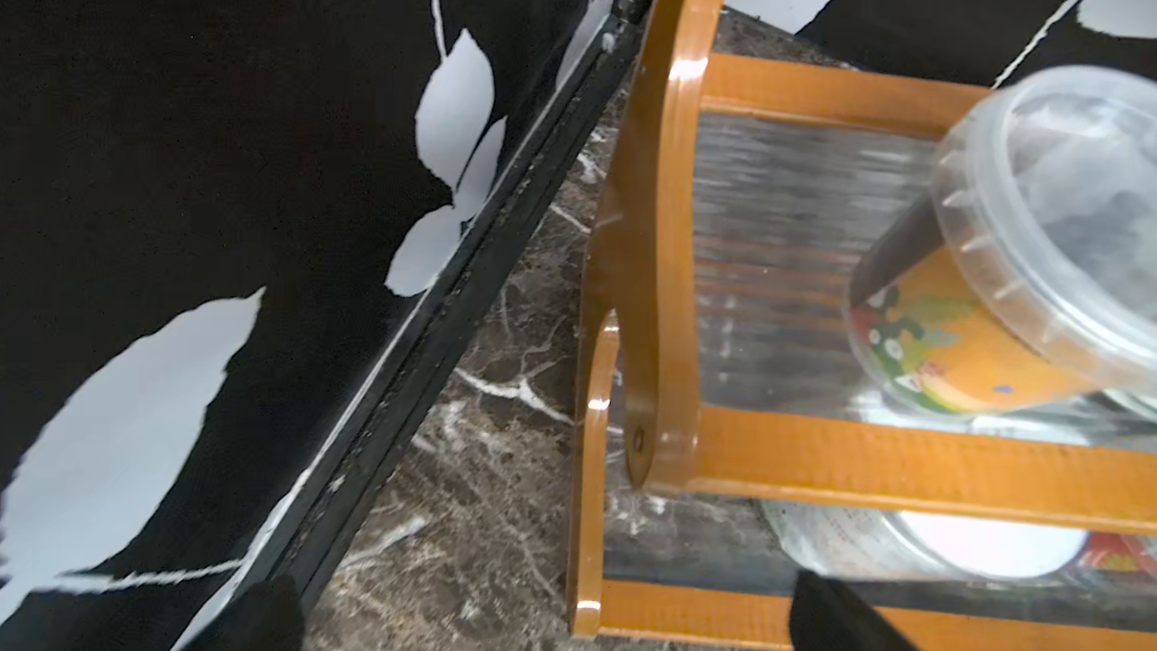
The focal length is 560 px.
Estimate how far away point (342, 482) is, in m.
0.328
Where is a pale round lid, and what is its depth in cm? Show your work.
Position in the image: (1001, 549)
Edge pixels: (920, 541), (1074, 557)
Size in pixels = √((1074 - 920)² + (557 - 541)²) = 155 px
Real size ≈ 5.1 cm
Depth = focal length × real size / size in pixels = 560 × 5.1 / 155 = 18.4 cm
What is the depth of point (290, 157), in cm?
20.1
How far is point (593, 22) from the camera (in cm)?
47.7
